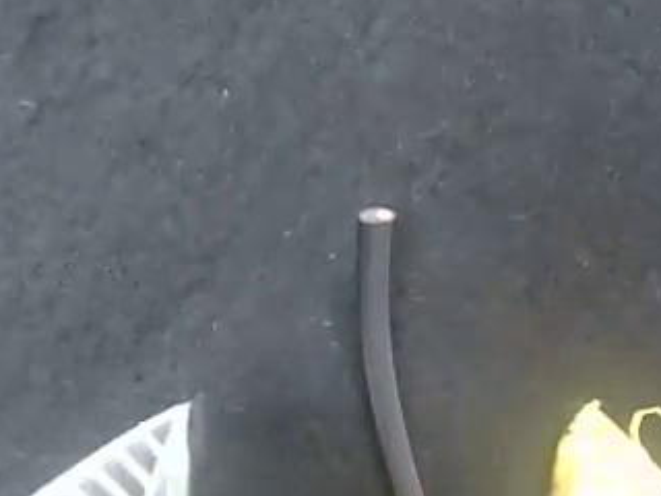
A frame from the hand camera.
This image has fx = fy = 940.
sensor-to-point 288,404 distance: 15.0 centimetres
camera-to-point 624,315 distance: 16.5 centimetres
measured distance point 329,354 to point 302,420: 1.2 centimetres
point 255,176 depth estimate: 14.9 centimetres
